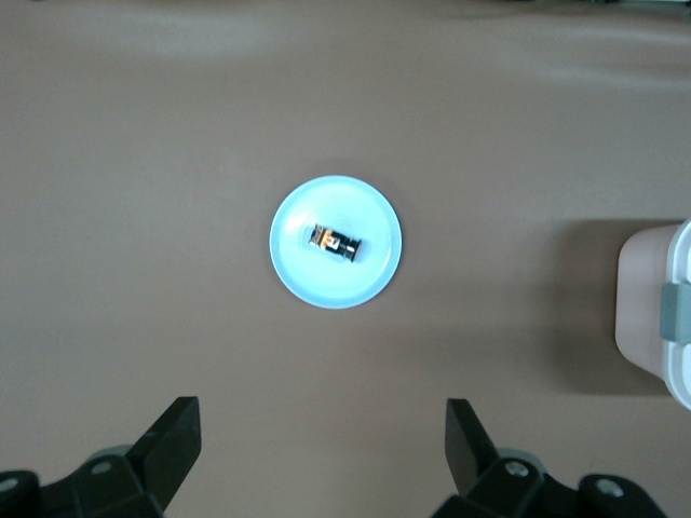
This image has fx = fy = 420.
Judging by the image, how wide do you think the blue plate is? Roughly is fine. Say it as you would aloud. seven inches
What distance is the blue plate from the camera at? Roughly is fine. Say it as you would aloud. twenty-four inches
